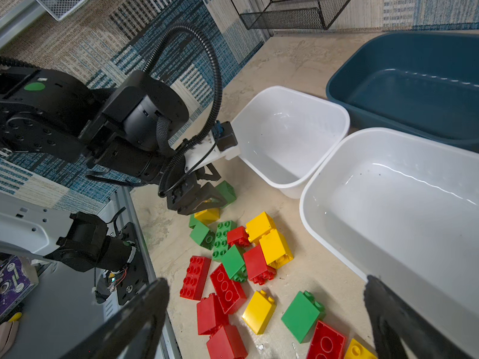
Assuming identical actual sizes, which would cover more pixels: the small green brick seen at (225, 188) or the green lego seen at (305, 310)?
the green lego

If the gripper sweeps from the far right of the camera view to the far left, does it pass the green lego seen at (305, 310) after or before passing its current position?
before

If y counts upward from the bottom of the image, does max(y of the green lego seen at (305, 310), y of the small green brick seen at (225, 188)) equal the y of the green lego seen at (305, 310)?
no

If you nudge a selection box from the small green brick seen at (225, 188) to the green lego seen at (305, 310) on this image using arrow keys, do you press right or left?
right

